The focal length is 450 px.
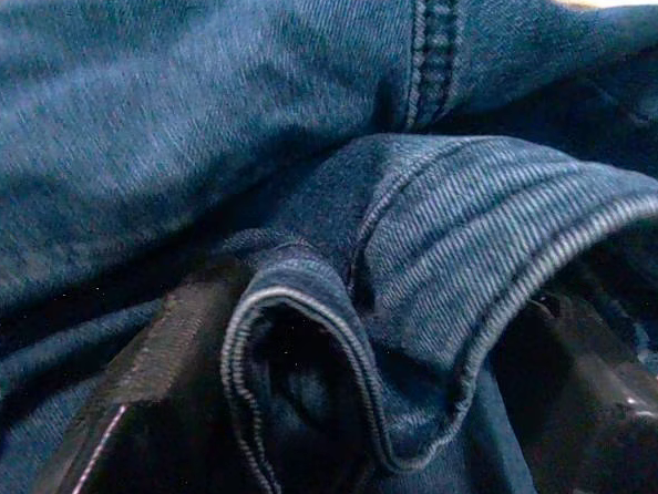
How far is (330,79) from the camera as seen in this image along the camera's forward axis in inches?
3.26

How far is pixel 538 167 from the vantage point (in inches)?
2.77

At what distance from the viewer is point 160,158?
73 mm

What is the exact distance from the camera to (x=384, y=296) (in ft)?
0.26

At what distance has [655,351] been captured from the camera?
9.5 cm

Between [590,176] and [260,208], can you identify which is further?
[260,208]

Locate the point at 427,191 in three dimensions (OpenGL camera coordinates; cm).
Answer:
(1.6, 0.9, -7.5)

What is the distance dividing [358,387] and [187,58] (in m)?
0.06

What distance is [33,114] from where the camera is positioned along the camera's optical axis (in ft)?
0.24

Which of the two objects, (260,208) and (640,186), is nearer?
(640,186)

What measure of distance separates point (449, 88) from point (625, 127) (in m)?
0.04

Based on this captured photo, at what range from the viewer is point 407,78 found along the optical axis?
0.09 m

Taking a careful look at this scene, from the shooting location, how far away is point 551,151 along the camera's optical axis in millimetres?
76

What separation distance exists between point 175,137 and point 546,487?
0.08 meters

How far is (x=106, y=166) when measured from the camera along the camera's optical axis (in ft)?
0.23

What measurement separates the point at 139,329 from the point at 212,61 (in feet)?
0.17

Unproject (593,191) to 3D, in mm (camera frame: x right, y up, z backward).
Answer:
(39, 8, -65)

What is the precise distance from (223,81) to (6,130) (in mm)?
35

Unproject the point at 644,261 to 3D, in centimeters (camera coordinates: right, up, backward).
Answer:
(5.6, -0.3, -7.9)
